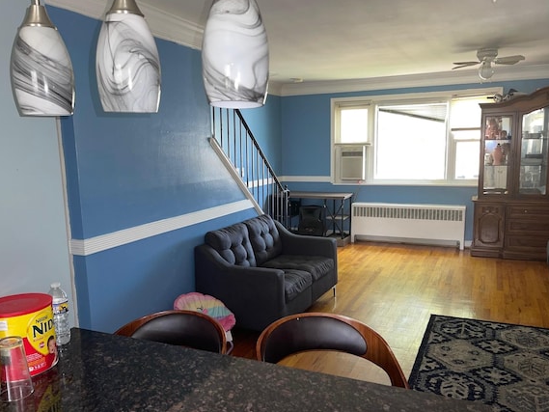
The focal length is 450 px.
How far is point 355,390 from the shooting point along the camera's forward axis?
44.0 inches

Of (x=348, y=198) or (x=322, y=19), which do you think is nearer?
(x=322, y=19)

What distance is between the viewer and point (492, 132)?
5825 millimetres

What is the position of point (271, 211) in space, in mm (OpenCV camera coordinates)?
(-43, 88, 6656)

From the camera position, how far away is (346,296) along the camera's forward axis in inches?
176

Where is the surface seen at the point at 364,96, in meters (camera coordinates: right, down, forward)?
(1.37, -1.67, 6.91)

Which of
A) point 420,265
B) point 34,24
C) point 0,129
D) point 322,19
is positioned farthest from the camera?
point 420,265

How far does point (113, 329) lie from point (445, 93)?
5471 mm

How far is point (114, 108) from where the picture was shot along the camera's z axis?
99 centimetres

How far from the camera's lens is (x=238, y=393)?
43.4 inches

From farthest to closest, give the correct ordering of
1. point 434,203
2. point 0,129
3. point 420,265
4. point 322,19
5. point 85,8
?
point 434,203 > point 420,265 > point 322,19 > point 85,8 > point 0,129

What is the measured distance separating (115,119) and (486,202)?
15.6 ft

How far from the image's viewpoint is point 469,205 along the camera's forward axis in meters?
6.47

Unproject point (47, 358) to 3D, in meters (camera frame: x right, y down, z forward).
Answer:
(-0.63, 0.42, 1.23)

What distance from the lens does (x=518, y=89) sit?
236 inches

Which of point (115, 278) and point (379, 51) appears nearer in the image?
point (115, 278)

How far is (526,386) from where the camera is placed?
2.71m

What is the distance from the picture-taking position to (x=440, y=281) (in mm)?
4908

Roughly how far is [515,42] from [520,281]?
2453mm

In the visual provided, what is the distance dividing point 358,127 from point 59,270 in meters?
5.74

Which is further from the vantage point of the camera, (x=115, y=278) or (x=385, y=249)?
(x=385, y=249)

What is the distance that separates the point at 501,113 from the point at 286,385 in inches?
222

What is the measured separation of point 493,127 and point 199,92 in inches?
157
